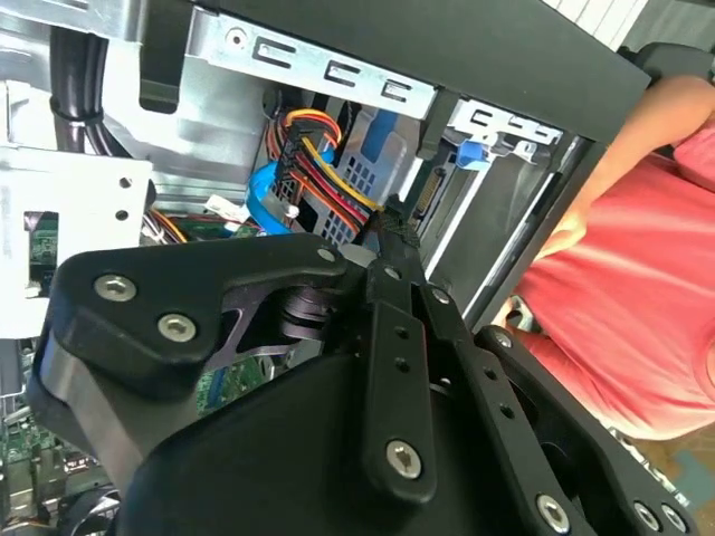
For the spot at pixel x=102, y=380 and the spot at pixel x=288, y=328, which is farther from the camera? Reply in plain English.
The spot at pixel x=288, y=328 is the more distant one.

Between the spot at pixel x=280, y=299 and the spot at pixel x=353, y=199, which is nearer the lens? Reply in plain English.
I'd say the spot at pixel x=280, y=299.

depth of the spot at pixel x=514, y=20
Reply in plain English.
Roughly 14.9 cm.

